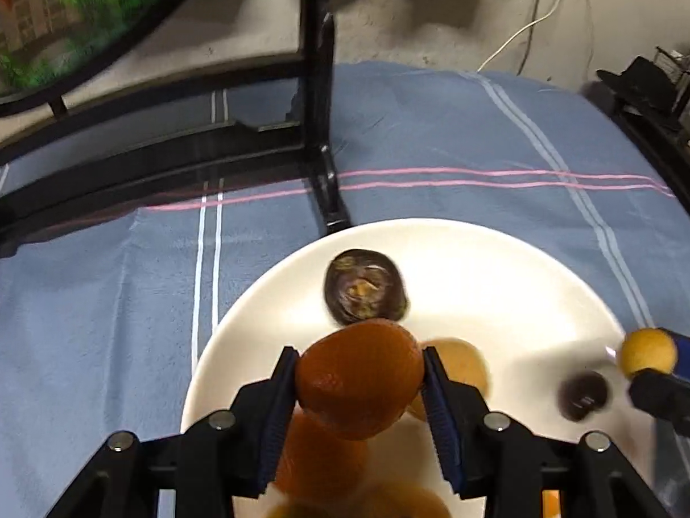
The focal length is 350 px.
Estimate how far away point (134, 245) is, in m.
0.217
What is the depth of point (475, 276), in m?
0.206
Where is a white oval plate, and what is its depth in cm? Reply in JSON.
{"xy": [476, 285], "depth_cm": 20.5}
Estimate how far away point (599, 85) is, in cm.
88.5
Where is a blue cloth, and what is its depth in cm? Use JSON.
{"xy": [100, 318], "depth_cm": 18.1}
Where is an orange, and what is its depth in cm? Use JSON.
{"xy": [359, 377], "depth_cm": 9.7}
